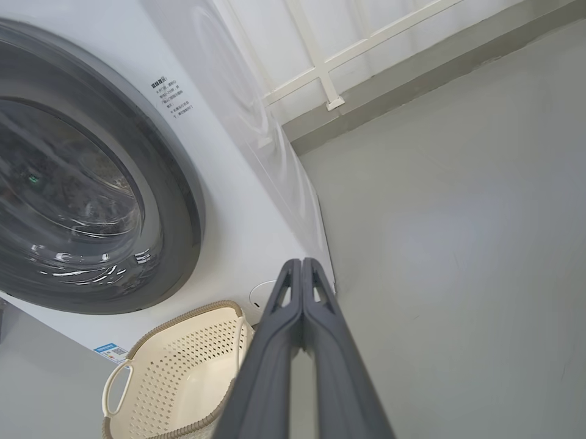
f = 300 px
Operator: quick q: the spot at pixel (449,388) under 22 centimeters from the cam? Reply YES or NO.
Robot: NO
